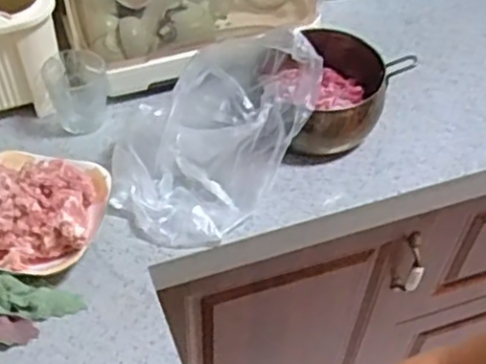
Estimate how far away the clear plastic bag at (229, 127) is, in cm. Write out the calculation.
Edges: (310, 44), (130, 224)
Physical size ≈ 30.3 cm
Apparent size = √((310 − 130)² + (224 − 44)²) = 255 px
Focal length ≈ 650 px
Distance from the camera = focal length × physical size ÷ apparent size = 650 × 30.3 ÷ 255 = 77.2 cm
